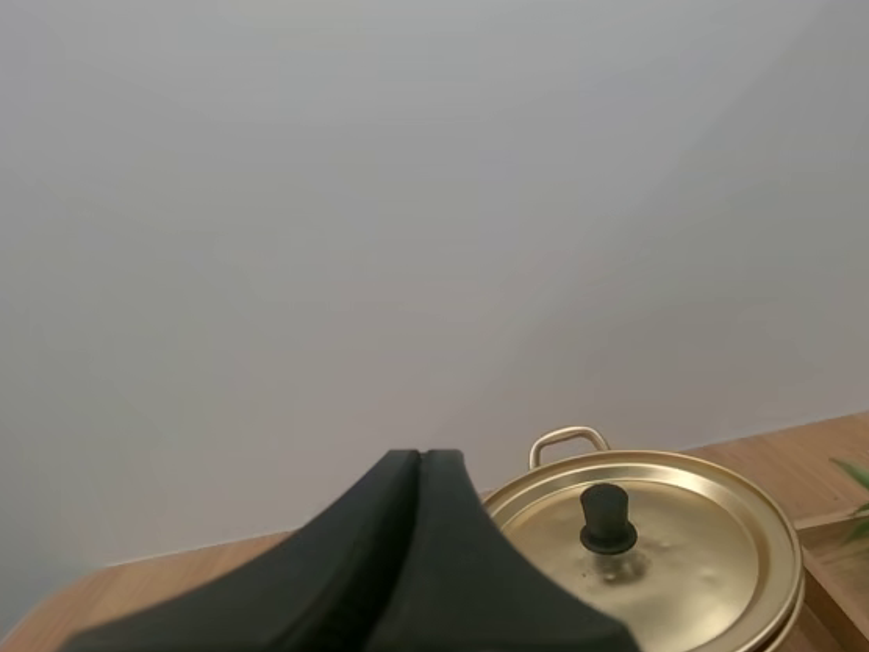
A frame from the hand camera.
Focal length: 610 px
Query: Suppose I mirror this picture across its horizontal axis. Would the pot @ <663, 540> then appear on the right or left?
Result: right
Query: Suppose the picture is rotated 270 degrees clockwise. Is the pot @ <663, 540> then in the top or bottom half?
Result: top
